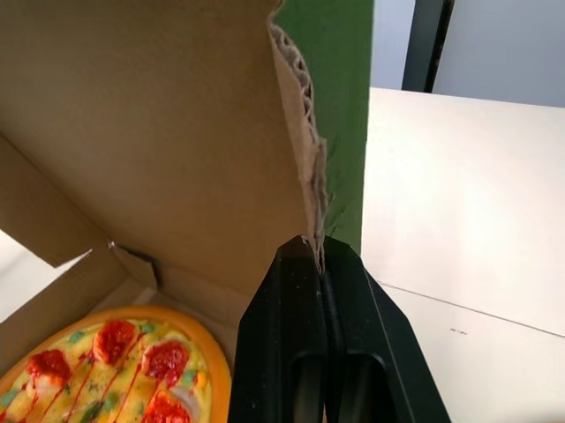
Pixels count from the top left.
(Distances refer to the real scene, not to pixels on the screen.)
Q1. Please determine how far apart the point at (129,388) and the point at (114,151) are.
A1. About 15.3 cm.

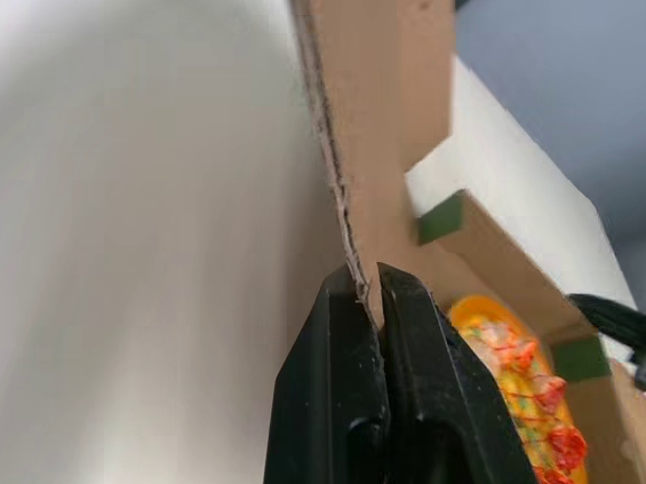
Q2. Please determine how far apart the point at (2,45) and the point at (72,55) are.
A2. About 2.9 cm.

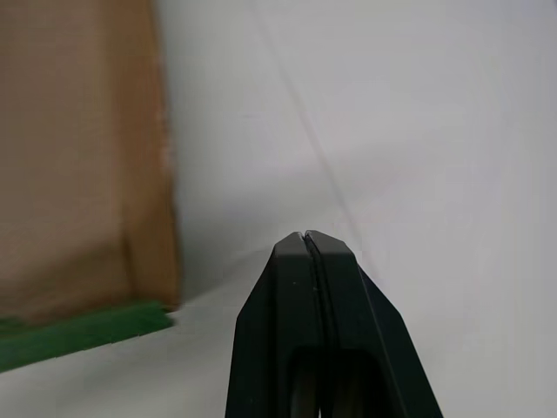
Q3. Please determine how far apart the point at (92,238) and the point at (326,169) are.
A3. About 11.5 cm.

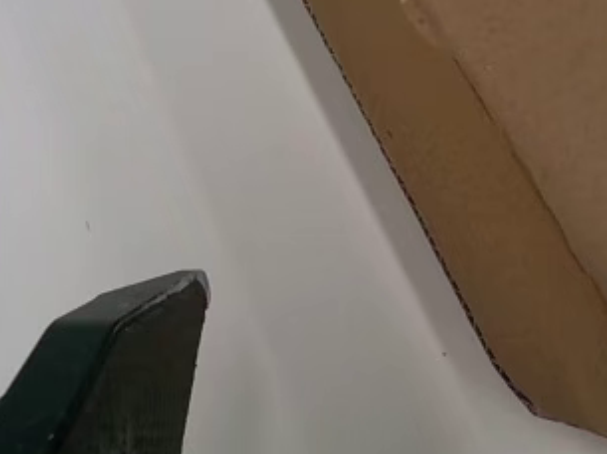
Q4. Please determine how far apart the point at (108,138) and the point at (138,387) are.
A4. About 13.8 cm.

